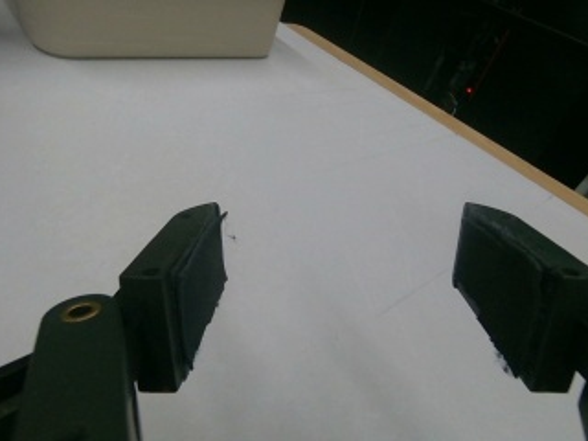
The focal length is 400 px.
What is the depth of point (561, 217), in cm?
36.5
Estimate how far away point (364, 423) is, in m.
0.170
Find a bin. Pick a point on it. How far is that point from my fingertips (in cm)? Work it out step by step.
Where the fingertips would meet: at (339, 243), depth ≈ 11.2 cm
Bin: at (147, 26), depth ≈ 36.7 cm
Ahead = object depth − fingertip depth = 36.7 − 11.2 = 25.5 cm
Right of the fingertips ≈ -15.7 cm
Down from the fingertips ≈ -18.5 cm
Distance = √(ahead² + right² + down²) = √(25.5² + (-15.7)² + (-18.5)²) = 35.2 cm
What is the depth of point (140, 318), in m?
0.070
